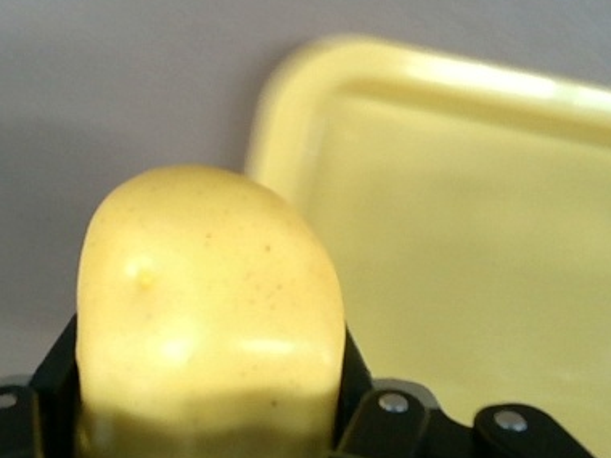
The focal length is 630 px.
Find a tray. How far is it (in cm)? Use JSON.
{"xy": [542, 238], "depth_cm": 28.0}
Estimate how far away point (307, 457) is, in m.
0.129
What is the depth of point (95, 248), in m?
0.141
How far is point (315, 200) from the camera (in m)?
0.279
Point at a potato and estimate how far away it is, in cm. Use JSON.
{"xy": [209, 338], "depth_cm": 12.4}
